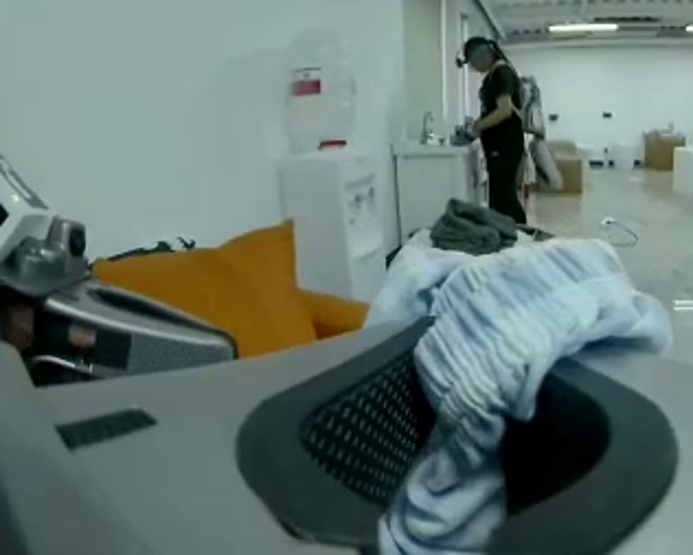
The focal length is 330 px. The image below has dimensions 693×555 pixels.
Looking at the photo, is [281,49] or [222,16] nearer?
[222,16]

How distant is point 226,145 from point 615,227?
275.5cm

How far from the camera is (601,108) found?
3228 millimetres

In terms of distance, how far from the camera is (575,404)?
0.229 ft

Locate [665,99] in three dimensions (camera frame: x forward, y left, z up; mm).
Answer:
(2659, -4296, 2178)

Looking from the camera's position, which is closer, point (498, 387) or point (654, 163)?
point (498, 387)

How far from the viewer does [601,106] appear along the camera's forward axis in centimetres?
321.6

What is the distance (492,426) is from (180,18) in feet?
3.963

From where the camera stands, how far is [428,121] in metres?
2.227

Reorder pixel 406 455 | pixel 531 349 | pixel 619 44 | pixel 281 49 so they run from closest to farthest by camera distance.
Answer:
pixel 531 349
pixel 406 455
pixel 281 49
pixel 619 44

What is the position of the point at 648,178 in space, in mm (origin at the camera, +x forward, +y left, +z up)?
(3134, -4021, 1072)

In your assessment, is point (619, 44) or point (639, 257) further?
point (619, 44)

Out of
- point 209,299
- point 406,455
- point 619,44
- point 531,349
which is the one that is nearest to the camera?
point 531,349

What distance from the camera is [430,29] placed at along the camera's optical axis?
8.424ft

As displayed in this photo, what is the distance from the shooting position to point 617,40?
2.683 m

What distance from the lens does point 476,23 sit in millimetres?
3264

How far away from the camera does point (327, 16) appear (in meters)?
1.291

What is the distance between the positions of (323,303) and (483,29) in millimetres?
4659

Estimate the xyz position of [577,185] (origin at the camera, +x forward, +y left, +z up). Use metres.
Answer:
(3.197, -2.714, 0.963)

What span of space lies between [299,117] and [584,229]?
7.648 ft

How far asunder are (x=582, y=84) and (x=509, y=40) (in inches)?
51.31

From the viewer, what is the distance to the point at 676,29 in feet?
6.869

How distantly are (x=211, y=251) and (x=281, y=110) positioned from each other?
0.730 meters
